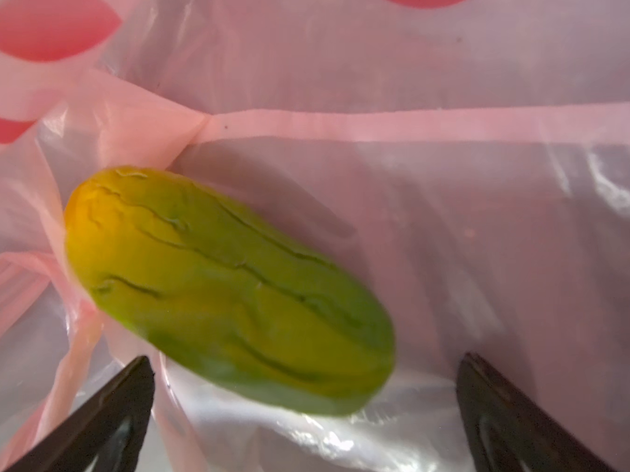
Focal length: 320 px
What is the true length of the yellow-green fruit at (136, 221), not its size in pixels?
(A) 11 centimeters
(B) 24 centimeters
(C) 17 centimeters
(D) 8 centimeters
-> (A)
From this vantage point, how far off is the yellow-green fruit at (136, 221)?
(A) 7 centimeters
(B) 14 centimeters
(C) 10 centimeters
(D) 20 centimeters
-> (C)
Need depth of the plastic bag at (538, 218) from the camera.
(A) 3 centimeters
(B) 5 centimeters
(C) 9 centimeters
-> (C)
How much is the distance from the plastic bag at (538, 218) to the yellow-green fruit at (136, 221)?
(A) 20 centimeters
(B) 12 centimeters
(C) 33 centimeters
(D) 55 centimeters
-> (B)
